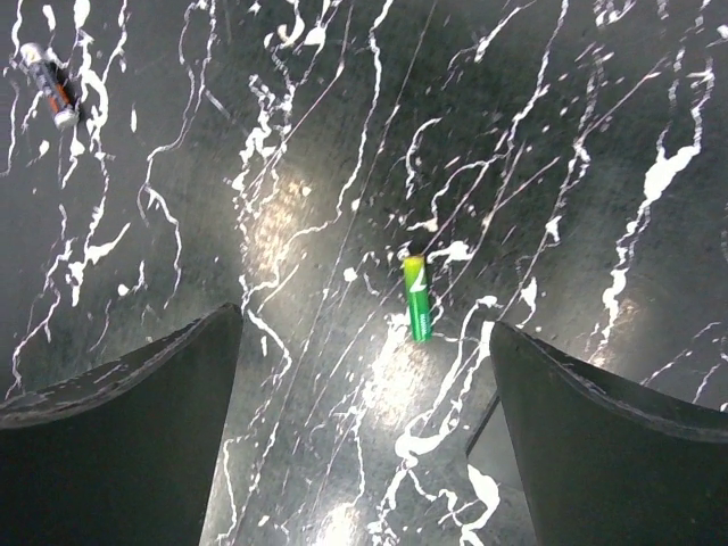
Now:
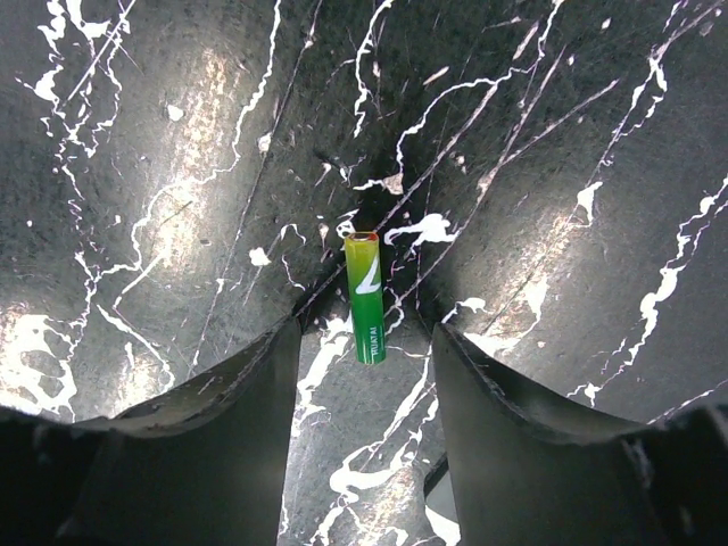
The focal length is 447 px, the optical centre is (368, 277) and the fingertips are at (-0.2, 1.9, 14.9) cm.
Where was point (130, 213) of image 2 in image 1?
[275, 250]
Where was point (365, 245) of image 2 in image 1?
[415, 259]
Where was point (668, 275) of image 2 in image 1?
[617, 275]
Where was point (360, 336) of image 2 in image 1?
[414, 321]
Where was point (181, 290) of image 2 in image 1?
[301, 298]
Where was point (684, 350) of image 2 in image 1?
[642, 331]
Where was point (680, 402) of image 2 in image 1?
[651, 372]
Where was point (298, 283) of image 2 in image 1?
[374, 291]
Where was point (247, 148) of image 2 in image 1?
[345, 208]
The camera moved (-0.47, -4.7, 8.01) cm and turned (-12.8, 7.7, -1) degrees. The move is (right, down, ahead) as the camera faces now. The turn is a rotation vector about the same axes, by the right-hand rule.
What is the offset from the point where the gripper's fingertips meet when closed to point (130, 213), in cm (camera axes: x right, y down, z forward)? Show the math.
Match in image 1: (275, 250)
Lens distortion: small
Corrected for the turn = (275, 250) rotated by (12.8, -7.7, 1) degrees = (206, 141)
Shift in x = 206 - 130 = 76 px
Pixels from centre = 206 - 368 = -162 px
Depth = (focal length * move right - pixels from centre * move ahead) / shift = (447 * (-0.47) - (-162) * 8.01) / 76 = (-210.09 - (-1297.62)) / 76 = 1087.53 / 76 = 14.3 cm
Right of the camera = (x - centre x) * depth / focal length = (130 - 368) * 14.3 / 447 = -7.6 cm
Down from the camera = (y - centre y) * depth / focal length = (213 - 277) * 14.3 / 447 = -2.0 cm
From the fingertips = (right, down, depth) - fingertips = (-7.6, -2.0, 14.3) - (-0.2, 1.9, 14.9) = (-7.4, -3.9, -0.6) cm
Is that point where the fingertips would close? no
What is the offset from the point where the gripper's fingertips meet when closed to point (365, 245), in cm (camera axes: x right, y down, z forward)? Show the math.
Match in image 1: (415, 259)
Lens distortion: small
Corrected for the turn = (415, 259) rotated by (12.8, -7.7, 1) degrees = (356, 157)
Shift in y = 157 - 245 = -88 px
Pixels from centre = 157 - 277 = -120 px
Depth = (focal length * move down - pixels from centre * move ahead) / shift = (447 * (-4.7) - (-120) * 8.01) / (-88) = (-2100.9 - (-961.2)) / (-88) = -1139.7 / (-88) = 13.0 cm
Right of the camera = (x - centre x) * depth / focal length = (365 - 368) * 13.0 / 447 = -0.1 cm
Down from the camera = (y - centre y) * depth / focal length = (245 - 277) * 13.0 / 447 = -0.9 cm
From the fingertips = (right, down, depth) - fingertips = (-0.1, -0.9, 13.0) - (-0.2, 1.9, 14.9) = (0.1, -2.8, -1.9) cm
Is that point where the fingertips would close? no
